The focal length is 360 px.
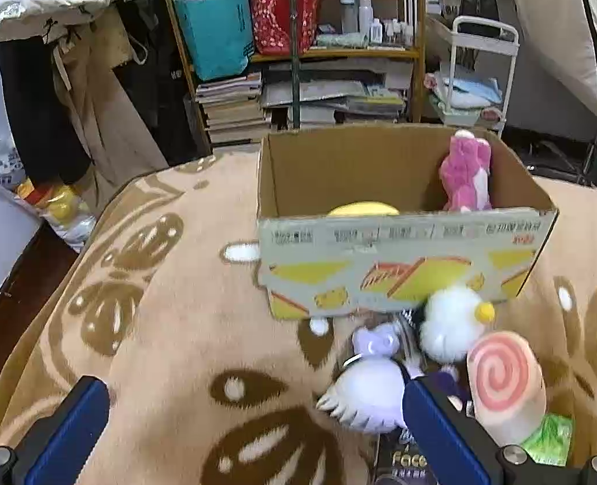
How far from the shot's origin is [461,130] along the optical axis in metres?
0.313

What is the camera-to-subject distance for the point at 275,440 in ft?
0.783

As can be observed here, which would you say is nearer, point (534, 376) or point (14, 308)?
point (534, 376)

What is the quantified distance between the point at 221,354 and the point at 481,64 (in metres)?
1.186

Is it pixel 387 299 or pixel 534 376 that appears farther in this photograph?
pixel 387 299

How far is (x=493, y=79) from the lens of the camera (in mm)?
928

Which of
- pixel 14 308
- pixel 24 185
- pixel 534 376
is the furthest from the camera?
pixel 14 308

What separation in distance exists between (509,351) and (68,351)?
41.4cm

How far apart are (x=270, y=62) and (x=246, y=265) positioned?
82.2 centimetres

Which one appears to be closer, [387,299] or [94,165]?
[387,299]

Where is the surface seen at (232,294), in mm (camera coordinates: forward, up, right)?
(334, -49, -62)

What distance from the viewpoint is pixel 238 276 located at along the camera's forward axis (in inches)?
13.80

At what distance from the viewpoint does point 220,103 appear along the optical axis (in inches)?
38.78

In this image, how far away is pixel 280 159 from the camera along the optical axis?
1.171ft

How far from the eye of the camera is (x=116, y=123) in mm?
912

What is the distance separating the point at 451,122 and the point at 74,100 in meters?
1.024

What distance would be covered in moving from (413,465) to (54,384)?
1.121 feet

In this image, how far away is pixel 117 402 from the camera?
0.860 feet

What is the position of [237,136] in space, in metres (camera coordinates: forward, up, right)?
(1.083, 0.336, -0.185)

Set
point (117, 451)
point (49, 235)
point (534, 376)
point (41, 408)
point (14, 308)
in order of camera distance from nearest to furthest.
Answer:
1. point (534, 376)
2. point (117, 451)
3. point (41, 408)
4. point (14, 308)
5. point (49, 235)

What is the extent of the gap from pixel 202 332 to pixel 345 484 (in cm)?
18.1

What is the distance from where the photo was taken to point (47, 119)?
2.409 feet

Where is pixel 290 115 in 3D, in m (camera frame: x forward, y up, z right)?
(1.060, 0.393, -0.019)
